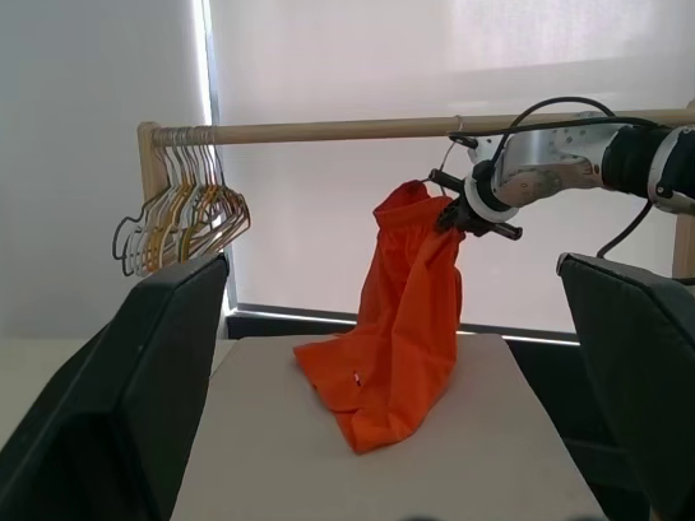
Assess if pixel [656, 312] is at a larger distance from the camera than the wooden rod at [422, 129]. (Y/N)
N.

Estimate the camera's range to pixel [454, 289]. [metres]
It's 0.609 metres away.

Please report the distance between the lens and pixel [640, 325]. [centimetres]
It's roughly 7.8 centimetres from the lens.

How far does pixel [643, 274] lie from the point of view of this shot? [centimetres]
I'd estimate 8.6 centimetres.

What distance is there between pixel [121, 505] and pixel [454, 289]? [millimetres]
roughly 563 millimetres

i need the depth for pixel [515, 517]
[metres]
Depth: 0.389 metres.

